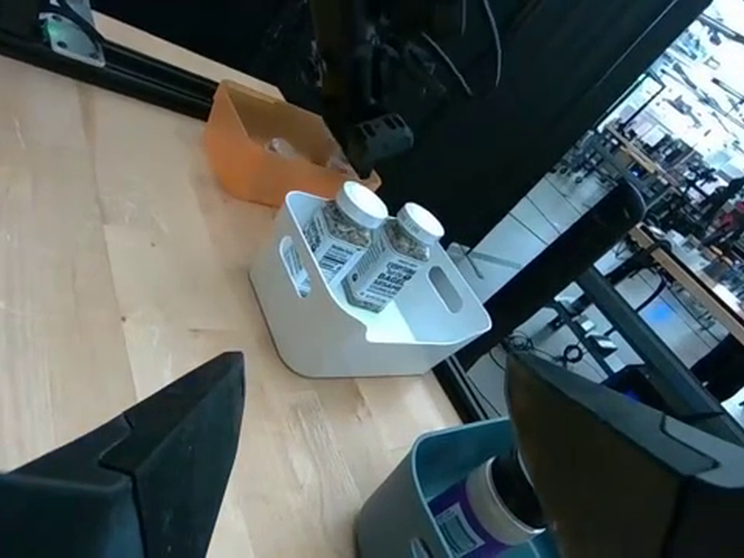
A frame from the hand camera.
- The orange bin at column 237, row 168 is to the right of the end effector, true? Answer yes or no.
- No
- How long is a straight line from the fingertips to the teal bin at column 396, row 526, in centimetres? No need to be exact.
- 21 cm
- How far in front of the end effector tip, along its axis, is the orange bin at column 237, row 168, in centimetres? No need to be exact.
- 42 cm
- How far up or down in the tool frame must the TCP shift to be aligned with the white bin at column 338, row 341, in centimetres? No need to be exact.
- Down by 11 cm
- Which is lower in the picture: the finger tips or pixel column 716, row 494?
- Pixel column 716, row 494
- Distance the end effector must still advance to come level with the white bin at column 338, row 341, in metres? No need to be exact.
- 0.23 m
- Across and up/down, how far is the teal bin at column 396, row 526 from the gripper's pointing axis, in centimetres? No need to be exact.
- Right by 3 cm, down by 17 cm
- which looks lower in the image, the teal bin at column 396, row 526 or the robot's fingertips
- The teal bin at column 396, row 526
